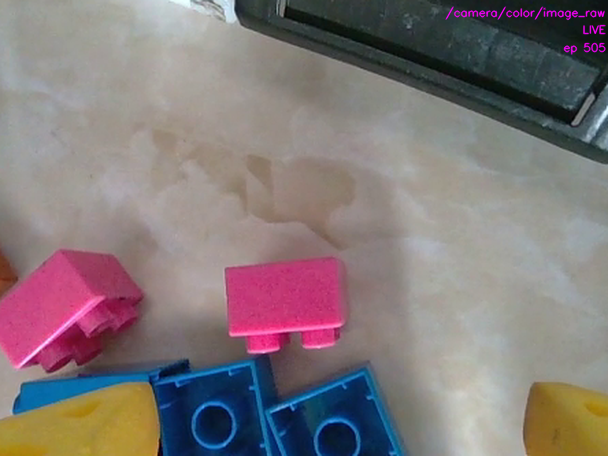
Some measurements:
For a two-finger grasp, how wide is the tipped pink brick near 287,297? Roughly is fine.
2 cm
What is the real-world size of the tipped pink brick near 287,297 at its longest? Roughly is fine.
3 cm
